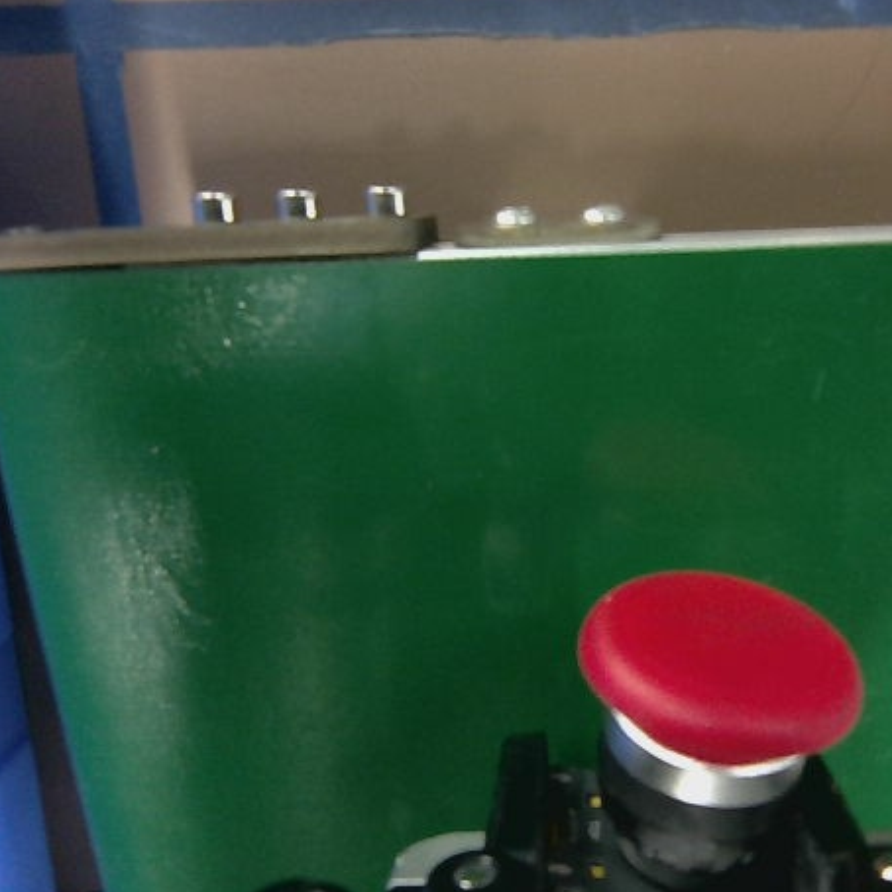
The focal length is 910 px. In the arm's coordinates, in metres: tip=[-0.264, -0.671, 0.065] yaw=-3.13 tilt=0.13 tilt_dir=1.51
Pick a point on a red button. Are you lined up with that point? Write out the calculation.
Red button: pixel (718, 663)
Where the gripper would land: (651, 752)
Offset right in the picture ≈ 0.007 m
Offset up in the picture ≈ 0.037 m
Picture right, in the arm's axes = (cos(yaw), sin(yaw)) = (cos(-3.13), sin(-3.13)) = (-1.000, -0.012)
Picture up, in the arm's axes = (-sin(yaw), cos(yaw)) = (0.012, -1.000)
Move = offset right × picture right + offset up × picture up = 0.007 × (-1.000, -0.012) + 0.037 × (0.012, -1.000) = (-0.007, -0.037) m
Target = tip + move = (-0.264, -0.671) + (-0.007, -0.037) = (-0.271, -0.708) m
Length of the move = √((-0.007)² + (-0.037)²) = 0.038 m
Lined up (within 0.02 m)? 0.038 ≥ 0.02, so no
